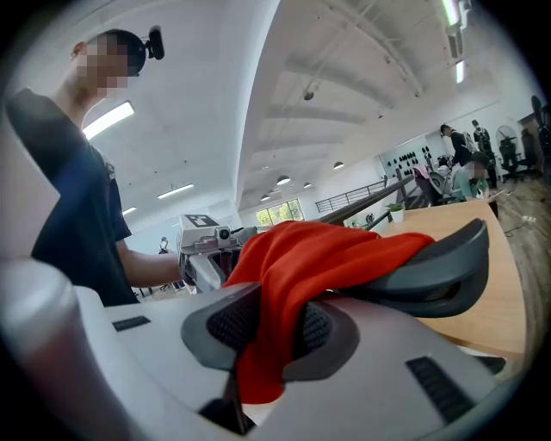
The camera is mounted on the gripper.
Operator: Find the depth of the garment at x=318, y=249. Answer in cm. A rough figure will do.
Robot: 8 cm
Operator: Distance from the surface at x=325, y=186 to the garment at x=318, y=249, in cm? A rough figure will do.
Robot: 786 cm
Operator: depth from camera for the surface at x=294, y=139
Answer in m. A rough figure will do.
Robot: 4.30 m
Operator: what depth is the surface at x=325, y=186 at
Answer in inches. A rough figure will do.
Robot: 279 in
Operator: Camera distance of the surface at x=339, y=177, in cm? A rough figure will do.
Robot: 635 cm
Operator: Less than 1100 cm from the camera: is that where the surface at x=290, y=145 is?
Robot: Yes
